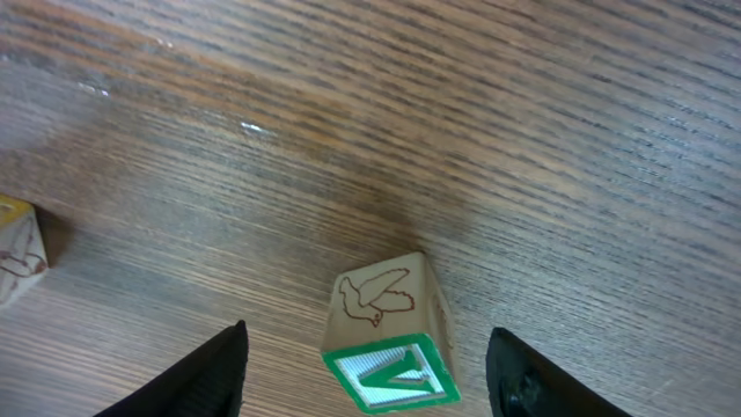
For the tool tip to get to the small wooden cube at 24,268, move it 11 cm to the left, 0 cm up and 3 cm forward.
